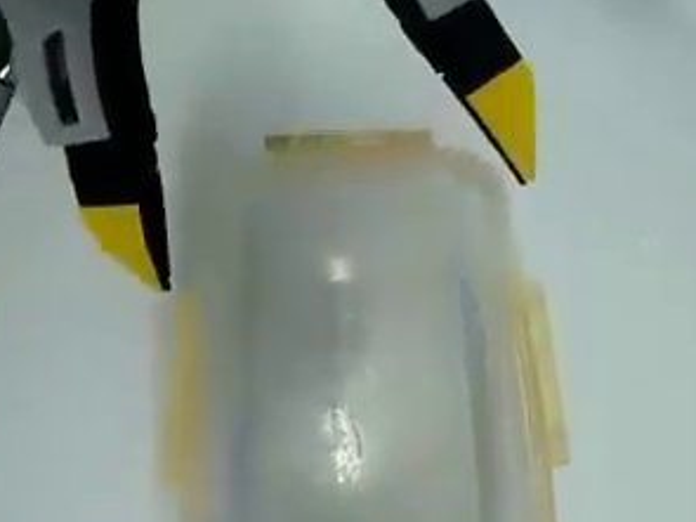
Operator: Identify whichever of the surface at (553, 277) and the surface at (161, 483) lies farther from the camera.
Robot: the surface at (553, 277)
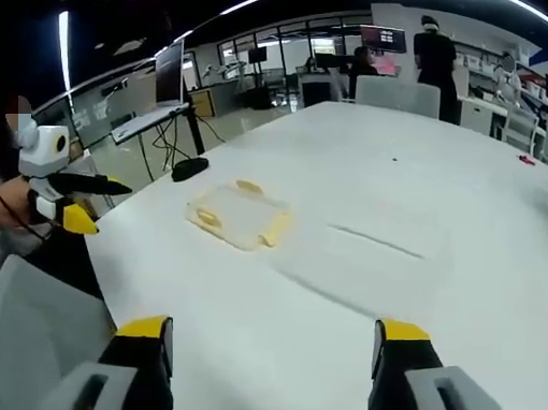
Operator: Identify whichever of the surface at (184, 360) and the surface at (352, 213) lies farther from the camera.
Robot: the surface at (352, 213)
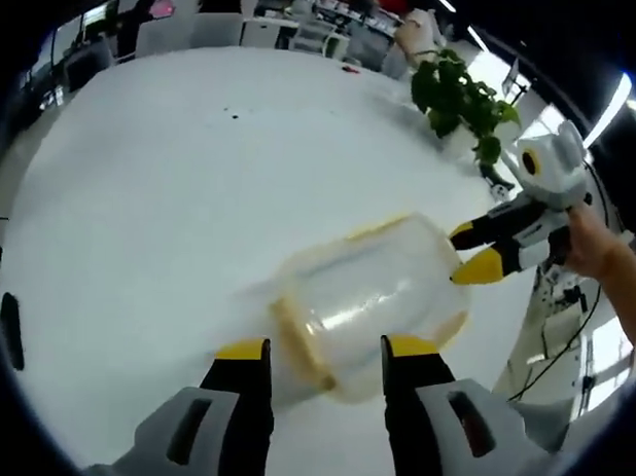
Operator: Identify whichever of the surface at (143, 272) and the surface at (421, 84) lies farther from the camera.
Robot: the surface at (421, 84)
